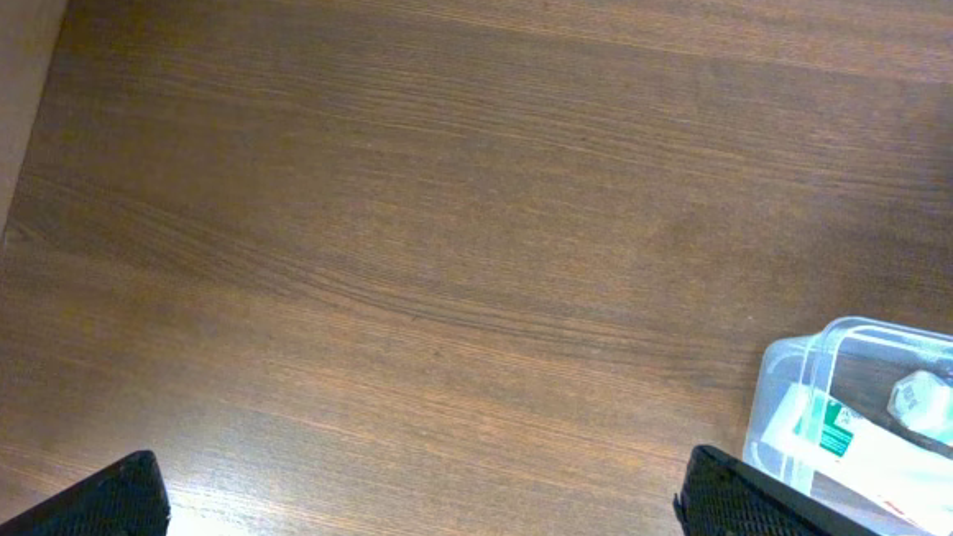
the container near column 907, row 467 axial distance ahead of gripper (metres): 0.202
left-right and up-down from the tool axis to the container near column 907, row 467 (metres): right: 0.329, then down: 0.198
